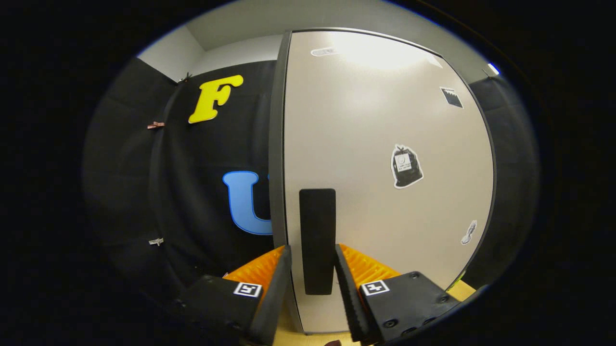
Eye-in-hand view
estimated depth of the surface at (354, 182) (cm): 15.6
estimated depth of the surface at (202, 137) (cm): 57.1
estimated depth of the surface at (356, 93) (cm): 15.7
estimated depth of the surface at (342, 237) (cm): 15.5
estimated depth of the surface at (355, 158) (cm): 15.6
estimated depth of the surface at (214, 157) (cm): 58.1
